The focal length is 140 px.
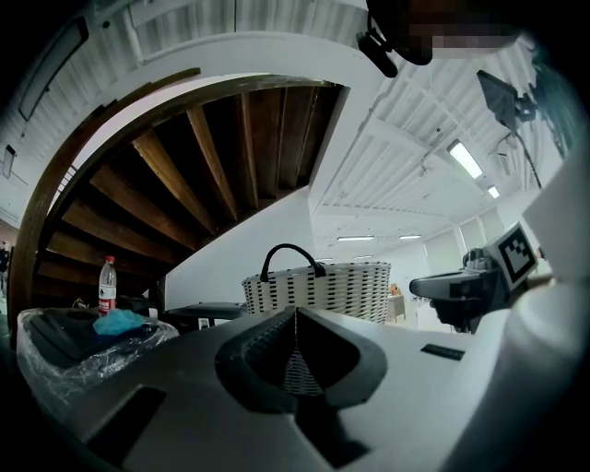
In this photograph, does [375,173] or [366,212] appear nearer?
[375,173]

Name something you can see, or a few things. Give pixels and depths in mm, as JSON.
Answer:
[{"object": "basket", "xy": [317, 289], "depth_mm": 253}]

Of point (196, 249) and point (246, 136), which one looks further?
point (196, 249)

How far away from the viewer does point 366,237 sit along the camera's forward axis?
12.923ft

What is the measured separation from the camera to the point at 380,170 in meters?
1.697

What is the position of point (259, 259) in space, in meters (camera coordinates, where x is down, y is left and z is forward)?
(0.241, 0.377, 1.505)

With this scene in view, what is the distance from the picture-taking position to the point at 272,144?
95.7cm

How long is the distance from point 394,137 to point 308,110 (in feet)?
2.965

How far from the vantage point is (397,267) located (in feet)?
16.168

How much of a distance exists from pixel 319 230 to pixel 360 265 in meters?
3.182

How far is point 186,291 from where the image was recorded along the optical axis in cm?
127.0

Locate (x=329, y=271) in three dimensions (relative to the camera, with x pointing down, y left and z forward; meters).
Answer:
(0.064, -0.068, 0.256)

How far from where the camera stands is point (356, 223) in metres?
3.122

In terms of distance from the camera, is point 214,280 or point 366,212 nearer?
point 214,280

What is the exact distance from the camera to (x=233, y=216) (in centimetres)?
138.6

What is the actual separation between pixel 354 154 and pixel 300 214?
1008 mm

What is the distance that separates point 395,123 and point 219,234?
2.275 meters

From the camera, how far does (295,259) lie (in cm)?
160.0
